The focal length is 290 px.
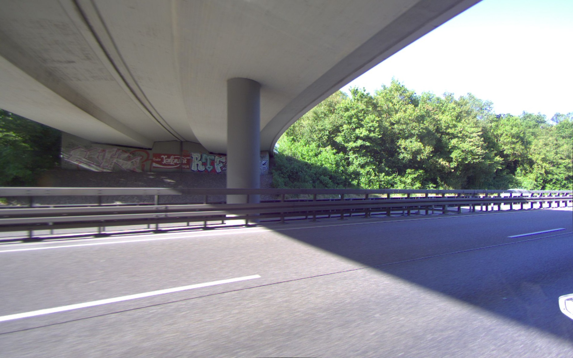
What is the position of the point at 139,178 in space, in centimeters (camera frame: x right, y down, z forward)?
(-1313, -19, 2580)

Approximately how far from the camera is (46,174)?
2286 cm

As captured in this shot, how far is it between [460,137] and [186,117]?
3801 cm

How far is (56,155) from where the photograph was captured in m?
25.8

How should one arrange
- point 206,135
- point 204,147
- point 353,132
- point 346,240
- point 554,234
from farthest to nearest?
point 353,132, point 204,147, point 206,135, point 554,234, point 346,240

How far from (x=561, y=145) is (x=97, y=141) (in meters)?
75.1

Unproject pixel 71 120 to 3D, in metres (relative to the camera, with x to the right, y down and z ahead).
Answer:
(-13.50, -3.65, 18.27)

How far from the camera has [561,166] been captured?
182 ft

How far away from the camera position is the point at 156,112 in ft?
64.8

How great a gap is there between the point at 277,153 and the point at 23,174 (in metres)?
23.8

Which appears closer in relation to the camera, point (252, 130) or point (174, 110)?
point (252, 130)

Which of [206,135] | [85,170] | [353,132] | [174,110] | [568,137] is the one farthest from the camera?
[568,137]

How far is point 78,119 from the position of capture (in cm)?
1797

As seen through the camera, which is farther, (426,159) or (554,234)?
(426,159)

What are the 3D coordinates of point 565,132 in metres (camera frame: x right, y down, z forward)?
(58.00, -9.84, 61.65)

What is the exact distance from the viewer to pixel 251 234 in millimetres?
7582

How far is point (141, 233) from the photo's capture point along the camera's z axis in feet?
24.1

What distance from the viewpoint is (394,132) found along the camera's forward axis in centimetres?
3959

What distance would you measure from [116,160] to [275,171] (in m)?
14.8

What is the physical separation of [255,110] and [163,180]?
19134 millimetres

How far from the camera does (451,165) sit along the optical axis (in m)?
42.7

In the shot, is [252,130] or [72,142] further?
[72,142]

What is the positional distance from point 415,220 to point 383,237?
3.84 m
